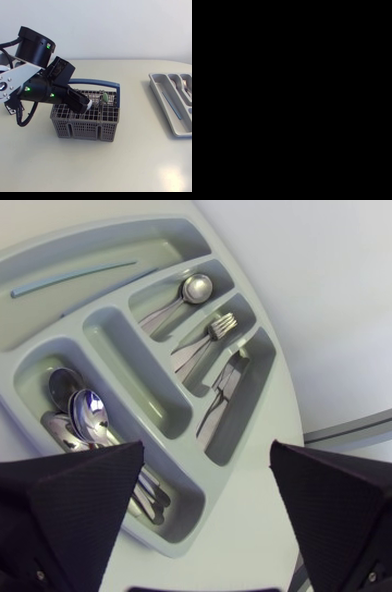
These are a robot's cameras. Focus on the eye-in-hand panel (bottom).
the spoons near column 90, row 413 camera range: 16.9cm
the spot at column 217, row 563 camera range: 24.2cm
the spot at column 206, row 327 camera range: 35.3cm
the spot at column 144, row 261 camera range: 30.0cm
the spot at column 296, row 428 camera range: 52.0cm
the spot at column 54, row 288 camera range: 19.3cm
